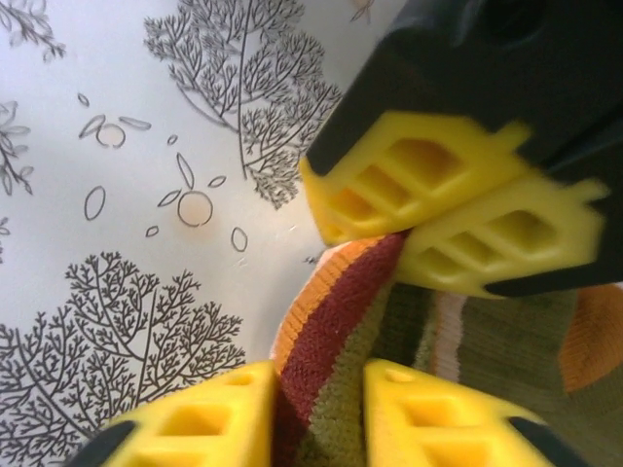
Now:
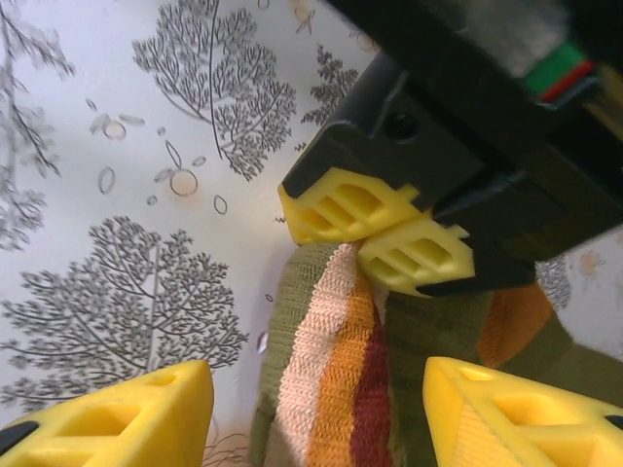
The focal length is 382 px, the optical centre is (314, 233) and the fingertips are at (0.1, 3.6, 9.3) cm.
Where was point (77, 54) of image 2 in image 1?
[70, 33]
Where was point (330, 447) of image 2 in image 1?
out of view
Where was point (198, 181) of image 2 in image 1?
[213, 207]
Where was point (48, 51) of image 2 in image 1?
[31, 25]
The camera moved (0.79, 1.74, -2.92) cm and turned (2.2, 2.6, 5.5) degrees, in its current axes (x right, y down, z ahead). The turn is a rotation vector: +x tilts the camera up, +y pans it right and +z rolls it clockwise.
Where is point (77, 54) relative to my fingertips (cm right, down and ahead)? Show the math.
Match in image 1: (70, 33)
Lens distortion: small
Corrected for the turn = (70, 33) rotated by (-2.2, -2.6, -5.5) degrees = (32, 71)
Parallax in x = 32 − 77 = -45 px
Pixels from centre = 32 − 314 = -282 px
Depth = (focal length × move right − pixels from centre × move ahead) ÷ parallax = (382 × 0.79 − (-282) × (-2.92)) ÷ (-45) = (301.78 − 823.44) ÷ (-45) = -521.66 ÷ (-45) = 11.6 cm
Right of the camera = (x − centre x) × depth ÷ focal length = (77 − 314) × 11.6 ÷ 382 = -7.2 cm
Down from the camera = (y − centre y) × depth ÷ focal length = (54 − 233) × 11.6 ÷ 382 = -5.4 cm
Offset = (right, down, depth) − fingertips = (-7.2, -5.4, 11.6) − (0.1, 3.6, 9.3) = (-7.3, -9.0, 2.3) cm
If I closed now, would that point be between the fingertips? no
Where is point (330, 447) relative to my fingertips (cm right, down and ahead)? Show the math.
Match in image 1: out of view, so can't triangulate
Depth by eye ≈ 9.2 cm
Right of the camera = (x − centre x) × depth ÷ focal length = (330 − 314) × 9.2 ÷ 382 = 0.4 cm
Down from the camera = (y − centre y) × depth ÷ focal length = (447 − 233) × 9.2 ÷ 382 = 5.2 cm
Offset = (right, down, depth) − fingertips = (0.4, 5.2, 9.2) − (0.1, 3.6, 9.3) = (0.3, 1.6, -0.1) cm
If I closed now, would that point be between the fingertips? maybe
